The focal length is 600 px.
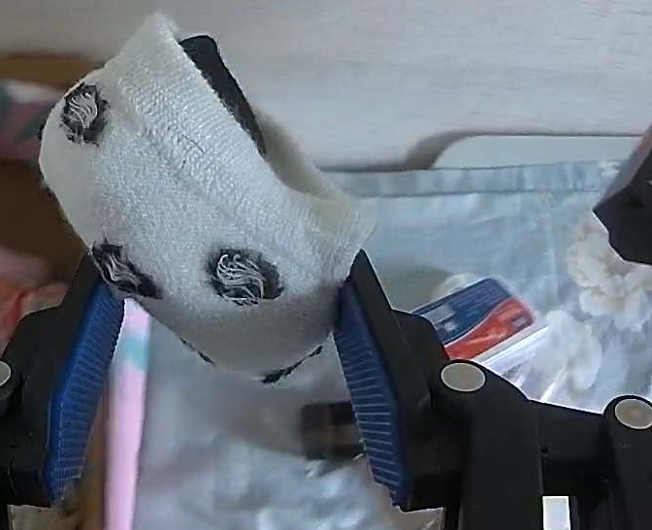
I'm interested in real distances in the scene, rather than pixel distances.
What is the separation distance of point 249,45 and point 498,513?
0.264m

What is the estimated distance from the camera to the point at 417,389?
3.35 inches

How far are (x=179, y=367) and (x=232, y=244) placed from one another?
28.6cm

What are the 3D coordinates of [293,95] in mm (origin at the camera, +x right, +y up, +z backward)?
(-17, 92, -318)

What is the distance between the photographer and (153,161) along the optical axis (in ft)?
0.301

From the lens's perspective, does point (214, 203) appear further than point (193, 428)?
No

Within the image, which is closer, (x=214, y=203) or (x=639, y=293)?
(x=214, y=203)

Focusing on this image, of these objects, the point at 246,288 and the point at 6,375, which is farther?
the point at 246,288

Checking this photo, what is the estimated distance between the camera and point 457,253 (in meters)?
0.434

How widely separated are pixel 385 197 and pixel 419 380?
0.328 metres

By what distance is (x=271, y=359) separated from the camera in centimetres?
11.8

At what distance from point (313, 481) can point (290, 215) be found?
11.71 inches

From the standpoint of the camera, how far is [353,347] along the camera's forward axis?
104 millimetres

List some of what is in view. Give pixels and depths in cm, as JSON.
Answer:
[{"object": "red-and-white packet", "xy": [485, 315], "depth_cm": 37.8}]

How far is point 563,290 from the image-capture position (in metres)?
0.448

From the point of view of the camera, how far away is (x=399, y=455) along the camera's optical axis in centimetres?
7.8

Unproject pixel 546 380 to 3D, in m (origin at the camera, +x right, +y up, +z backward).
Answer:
(0.163, -0.090, -0.416)

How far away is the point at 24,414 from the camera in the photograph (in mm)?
72
